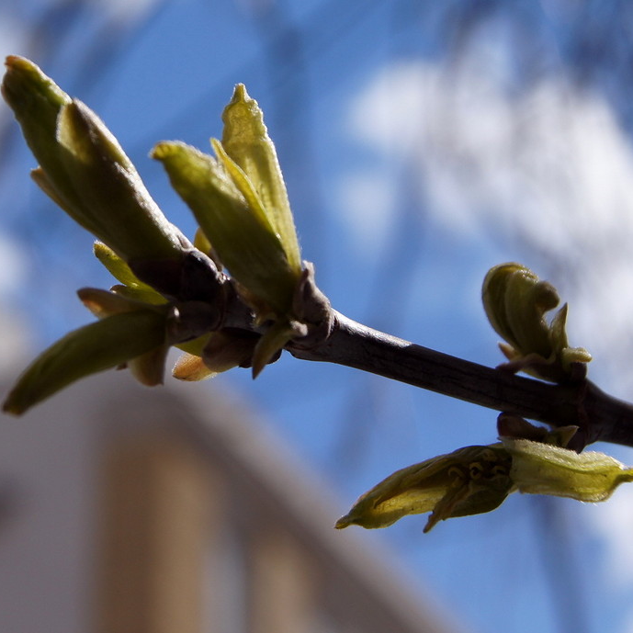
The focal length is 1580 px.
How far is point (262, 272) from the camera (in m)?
0.12
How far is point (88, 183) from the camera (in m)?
0.12
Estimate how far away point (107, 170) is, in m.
0.12
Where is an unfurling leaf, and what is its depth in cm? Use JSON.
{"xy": [489, 480], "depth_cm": 12.3}
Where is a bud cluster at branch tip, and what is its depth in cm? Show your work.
Location: (161, 252)
Endpoints: (8, 60), (273, 357)
Size in the image = sqrt((273 - 8)^2 + (357 - 60)^2) = 398 px
True size: about 2.9 cm
Distance = focal length * true size / size in the image = 1580 * 2.9 / 398 = 11.5 cm
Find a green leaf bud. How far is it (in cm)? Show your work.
Location: (87, 169)
Endpoints: (6, 59), (161, 259)
Size in the image = sqrt((161 - 6)^2 + (259 - 59)^2) = 253 px
True size: about 1.9 cm
Distance = focal length * true size / size in the image = 1580 * 1.9 / 253 = 11.9 cm
